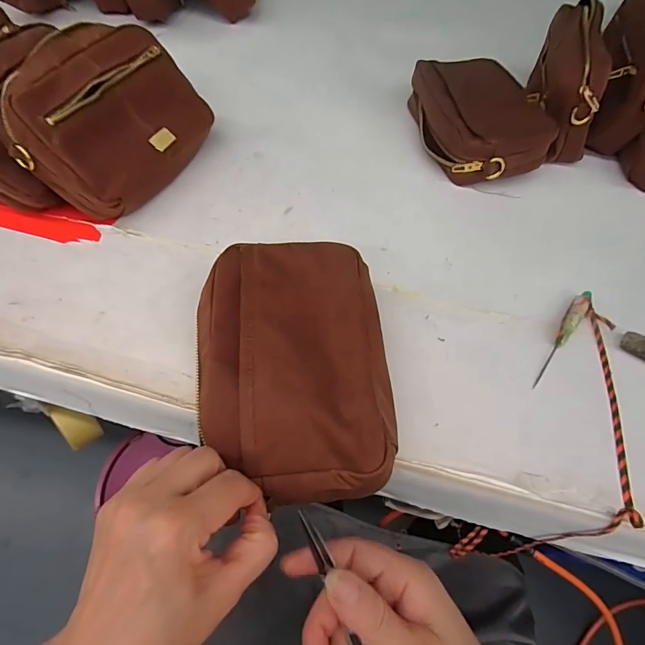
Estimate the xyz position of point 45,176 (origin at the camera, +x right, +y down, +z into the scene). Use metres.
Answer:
(-0.258, -0.135, 0.368)

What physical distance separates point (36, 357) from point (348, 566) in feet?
0.94

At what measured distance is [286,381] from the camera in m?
0.26

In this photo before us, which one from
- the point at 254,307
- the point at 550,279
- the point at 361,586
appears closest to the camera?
the point at 361,586

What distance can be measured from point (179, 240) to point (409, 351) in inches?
9.94

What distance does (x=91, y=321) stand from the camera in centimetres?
34.7

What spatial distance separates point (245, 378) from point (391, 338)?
0.463 ft

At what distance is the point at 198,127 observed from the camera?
0.46 metres

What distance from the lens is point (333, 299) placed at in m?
0.30

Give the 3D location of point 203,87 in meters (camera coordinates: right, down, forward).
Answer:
(-0.164, -0.324, 0.547)

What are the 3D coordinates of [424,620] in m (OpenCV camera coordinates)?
(0.055, 0.160, 0.212)

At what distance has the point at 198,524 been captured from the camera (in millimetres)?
188

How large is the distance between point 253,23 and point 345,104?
279 millimetres

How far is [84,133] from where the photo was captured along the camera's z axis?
0.36 m

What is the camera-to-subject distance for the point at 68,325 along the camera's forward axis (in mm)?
341

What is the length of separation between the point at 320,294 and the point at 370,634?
207mm

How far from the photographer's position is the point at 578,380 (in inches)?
13.06

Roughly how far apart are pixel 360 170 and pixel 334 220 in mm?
99

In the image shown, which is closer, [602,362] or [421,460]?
[421,460]

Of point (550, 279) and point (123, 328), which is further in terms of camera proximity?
point (550, 279)

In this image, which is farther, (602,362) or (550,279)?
(550,279)

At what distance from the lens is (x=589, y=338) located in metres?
0.35

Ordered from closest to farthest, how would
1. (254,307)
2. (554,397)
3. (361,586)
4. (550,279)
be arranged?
(361,586) < (254,307) < (554,397) < (550,279)
